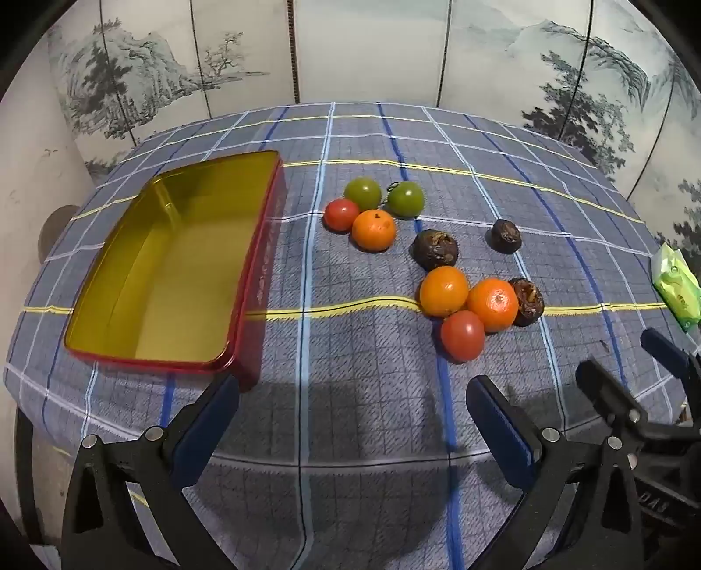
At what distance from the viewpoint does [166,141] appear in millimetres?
451

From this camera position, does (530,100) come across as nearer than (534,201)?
No

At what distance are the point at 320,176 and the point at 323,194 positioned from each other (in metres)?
0.042

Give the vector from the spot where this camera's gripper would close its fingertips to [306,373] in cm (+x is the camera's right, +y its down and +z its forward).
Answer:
(-2.9, 1.6, 4.1)

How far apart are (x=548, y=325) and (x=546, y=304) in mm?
24

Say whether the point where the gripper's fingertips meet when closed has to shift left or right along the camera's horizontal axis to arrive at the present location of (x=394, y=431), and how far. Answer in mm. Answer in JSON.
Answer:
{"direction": "right", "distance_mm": 25}

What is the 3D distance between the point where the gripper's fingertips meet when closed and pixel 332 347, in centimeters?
5.2

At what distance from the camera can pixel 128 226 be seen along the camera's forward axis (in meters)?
0.212

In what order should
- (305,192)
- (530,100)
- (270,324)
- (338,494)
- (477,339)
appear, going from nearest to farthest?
1. (338,494)
2. (477,339)
3. (270,324)
4. (305,192)
5. (530,100)

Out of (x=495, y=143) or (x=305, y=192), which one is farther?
(x=495, y=143)

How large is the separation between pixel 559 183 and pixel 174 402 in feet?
1.970

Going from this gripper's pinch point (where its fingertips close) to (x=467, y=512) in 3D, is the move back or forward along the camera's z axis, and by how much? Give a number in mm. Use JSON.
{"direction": "back", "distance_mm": 20}

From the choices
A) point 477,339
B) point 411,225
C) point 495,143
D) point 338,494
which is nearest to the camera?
point 338,494

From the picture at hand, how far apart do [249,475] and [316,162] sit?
13.57 inches

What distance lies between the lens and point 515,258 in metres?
0.231

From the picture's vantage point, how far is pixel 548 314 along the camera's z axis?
19.5 centimetres

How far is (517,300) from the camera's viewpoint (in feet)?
0.566

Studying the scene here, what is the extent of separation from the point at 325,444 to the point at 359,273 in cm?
12.8

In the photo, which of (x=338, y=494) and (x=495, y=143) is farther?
(x=495, y=143)

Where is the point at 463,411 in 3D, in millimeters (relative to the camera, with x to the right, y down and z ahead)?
(73, 75, 154)

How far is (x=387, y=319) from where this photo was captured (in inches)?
7.06

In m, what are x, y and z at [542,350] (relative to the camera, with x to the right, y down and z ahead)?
(0.156, 0.044, 0.176)

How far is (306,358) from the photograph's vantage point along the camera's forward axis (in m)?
0.177

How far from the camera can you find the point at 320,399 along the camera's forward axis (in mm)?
162

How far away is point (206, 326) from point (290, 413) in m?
0.096

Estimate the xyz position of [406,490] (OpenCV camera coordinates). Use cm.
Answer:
(3.1, 10.6, 11.8)

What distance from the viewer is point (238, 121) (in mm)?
458
